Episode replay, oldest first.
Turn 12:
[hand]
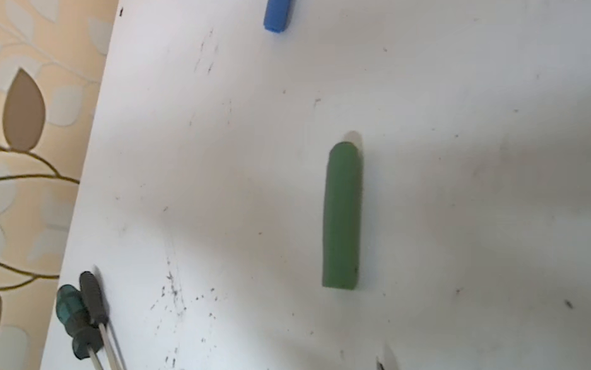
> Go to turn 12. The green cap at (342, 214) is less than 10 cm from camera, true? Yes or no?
No.
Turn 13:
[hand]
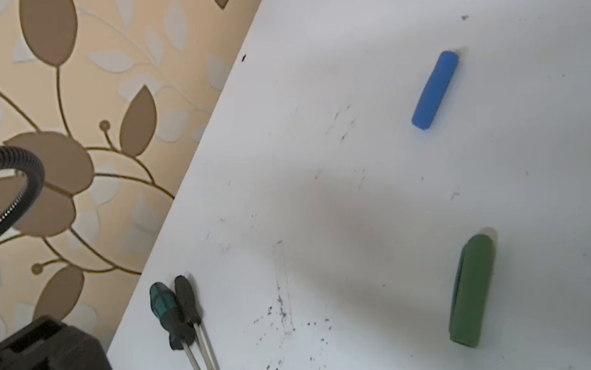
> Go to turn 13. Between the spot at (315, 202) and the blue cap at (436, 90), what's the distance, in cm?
13.0
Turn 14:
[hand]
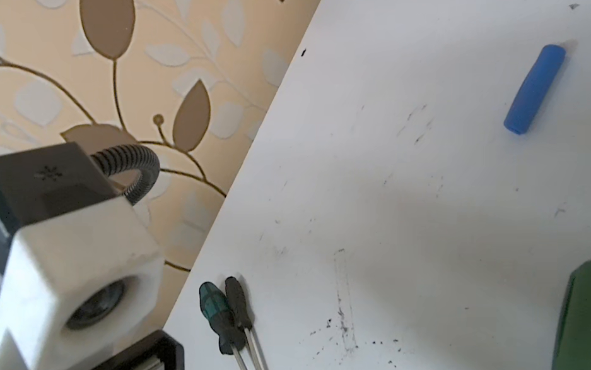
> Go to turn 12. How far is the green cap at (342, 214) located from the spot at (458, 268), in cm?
4.7
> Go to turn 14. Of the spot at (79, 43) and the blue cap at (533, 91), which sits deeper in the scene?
spot at (79, 43)
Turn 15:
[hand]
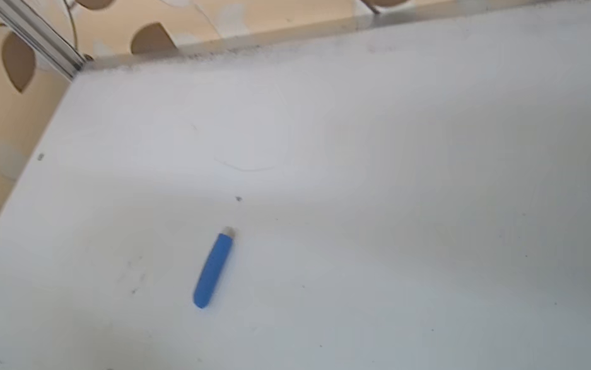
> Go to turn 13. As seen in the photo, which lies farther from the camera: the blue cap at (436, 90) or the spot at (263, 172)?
spot at (263, 172)
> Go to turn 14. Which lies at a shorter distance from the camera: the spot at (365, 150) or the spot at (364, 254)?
spot at (364, 254)
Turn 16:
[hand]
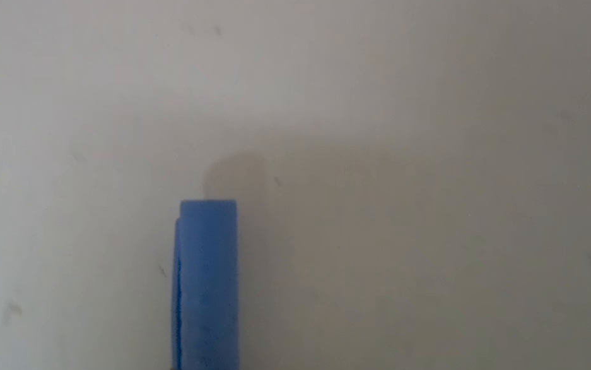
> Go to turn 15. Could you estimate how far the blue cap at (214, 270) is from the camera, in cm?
34.2
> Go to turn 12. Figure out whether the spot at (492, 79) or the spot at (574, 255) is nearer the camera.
spot at (574, 255)
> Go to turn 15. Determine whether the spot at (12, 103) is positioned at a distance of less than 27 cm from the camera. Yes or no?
No.
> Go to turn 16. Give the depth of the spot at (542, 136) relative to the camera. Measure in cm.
11.5
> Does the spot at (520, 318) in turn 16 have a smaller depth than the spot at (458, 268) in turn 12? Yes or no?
Yes.
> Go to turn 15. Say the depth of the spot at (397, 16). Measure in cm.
41.5
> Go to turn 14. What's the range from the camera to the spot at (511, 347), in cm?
26.2
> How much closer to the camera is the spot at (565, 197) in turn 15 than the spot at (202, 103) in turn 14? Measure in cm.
39.3
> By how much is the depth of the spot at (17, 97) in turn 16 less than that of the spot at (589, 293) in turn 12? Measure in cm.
3.3
